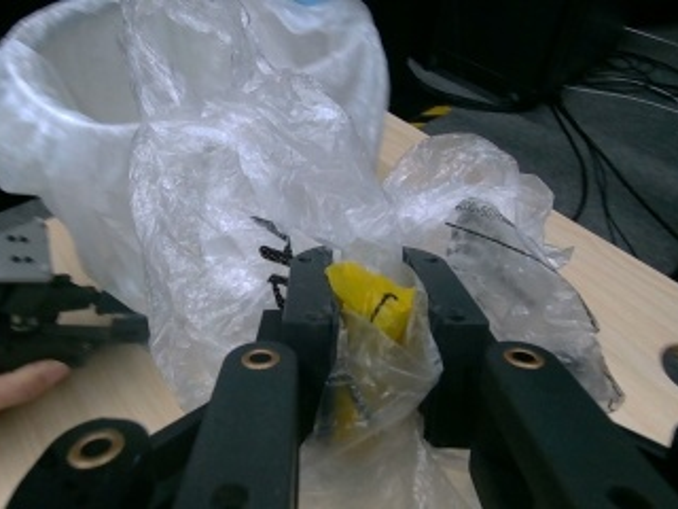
From where the picture was taken, pixel (670, 399) is about 38 cm away.
As the crow flies, pixel (503, 85) to pixel (469, 22) is 26 cm.
The distance between the lens and pixel (403, 51) is 173 cm.
The range from the camera to pixel (384, 387) is 8 cm.
Between pixel (623, 206) and pixel (393, 300), the one lying at greater depth is pixel (623, 206).
A straight line from pixel (623, 206) to pixel (384, 387) would be 164 cm long.
Measured point to point, pixel (403, 51) and pixel (393, 300) are 183 cm apart.
